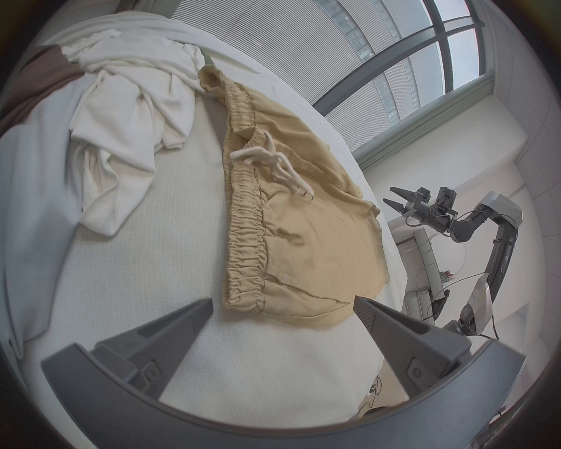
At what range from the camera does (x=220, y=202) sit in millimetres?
122

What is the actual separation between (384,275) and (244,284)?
1.368 feet

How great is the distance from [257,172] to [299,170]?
3.29 inches

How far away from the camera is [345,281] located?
0.203m

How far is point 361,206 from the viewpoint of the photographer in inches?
14.20

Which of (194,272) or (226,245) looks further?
(226,245)

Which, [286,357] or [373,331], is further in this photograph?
[286,357]

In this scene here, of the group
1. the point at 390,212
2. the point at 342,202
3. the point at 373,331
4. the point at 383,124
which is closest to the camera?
the point at 373,331

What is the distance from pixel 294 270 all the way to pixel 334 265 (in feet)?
0.314

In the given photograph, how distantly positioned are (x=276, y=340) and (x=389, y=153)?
88.36 inches

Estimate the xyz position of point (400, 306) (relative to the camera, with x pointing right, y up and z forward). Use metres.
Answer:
(0.463, -0.310, 0.431)

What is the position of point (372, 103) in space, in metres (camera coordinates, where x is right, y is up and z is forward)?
(0.915, 1.179, 1.068)

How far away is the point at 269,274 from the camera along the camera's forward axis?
112 millimetres

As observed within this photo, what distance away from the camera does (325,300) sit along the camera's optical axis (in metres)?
0.148

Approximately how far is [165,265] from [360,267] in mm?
299

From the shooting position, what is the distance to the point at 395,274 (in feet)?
1.690

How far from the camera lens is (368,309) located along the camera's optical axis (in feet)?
0.230

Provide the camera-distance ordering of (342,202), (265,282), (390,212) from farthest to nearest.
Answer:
(390,212) → (342,202) → (265,282)

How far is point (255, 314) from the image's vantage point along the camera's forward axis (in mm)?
99

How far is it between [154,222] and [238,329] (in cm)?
9.0

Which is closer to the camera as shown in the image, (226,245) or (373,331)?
(373,331)

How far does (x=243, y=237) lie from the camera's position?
0.361ft

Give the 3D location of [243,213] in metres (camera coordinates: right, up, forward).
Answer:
(-0.029, 0.010, 0.122)
